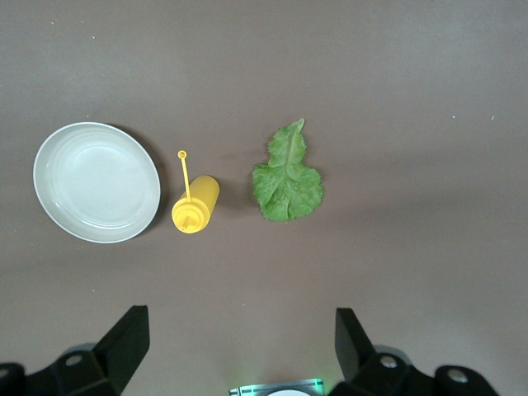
[request] how much to move the arm left or right and up or down so it lines up with the lettuce
No need to be exact.
[reply] right: 5 centimeters, then up: 6 centimeters
[request] Robot, how far forward along the gripper's pointing direction is the lettuce from your fingertips? No need to be exact.
[reply] about 36 centimeters
